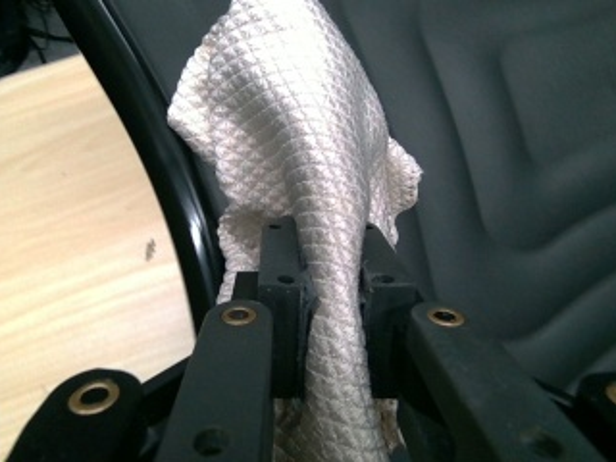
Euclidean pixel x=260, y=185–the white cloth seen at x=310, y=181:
2.6 cm.
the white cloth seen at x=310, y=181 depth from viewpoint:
9.4 cm.
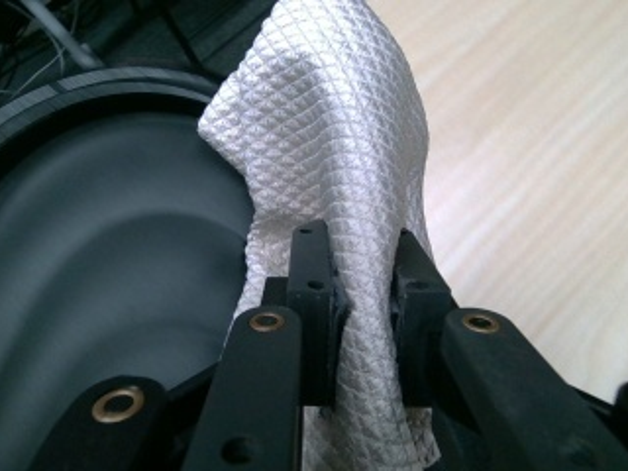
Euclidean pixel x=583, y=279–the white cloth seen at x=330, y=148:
24.8 cm.
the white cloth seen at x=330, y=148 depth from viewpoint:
9.8 cm.
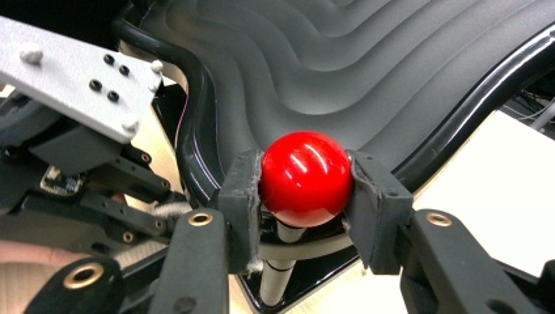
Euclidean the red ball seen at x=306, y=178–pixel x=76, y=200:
11.3 cm.
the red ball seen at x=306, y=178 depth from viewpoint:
8.8 cm.
